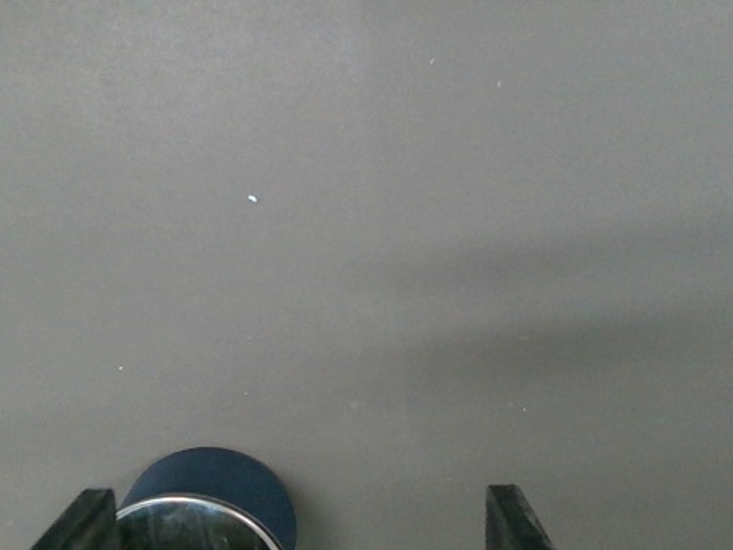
Measured from the camera, the closer of the spot at (516, 4) and the spot at (342, 457) is the spot at (516, 4).
The scene depth at the spot at (629, 128) is 49 cm.
The range from the camera to the spot at (30, 72) is 48 cm.
The distance between the camera and the spot at (166, 472) comes out to 53 cm.
The distance separating the spot at (30, 72) and the spot at (557, 341) is roughly 47 cm.
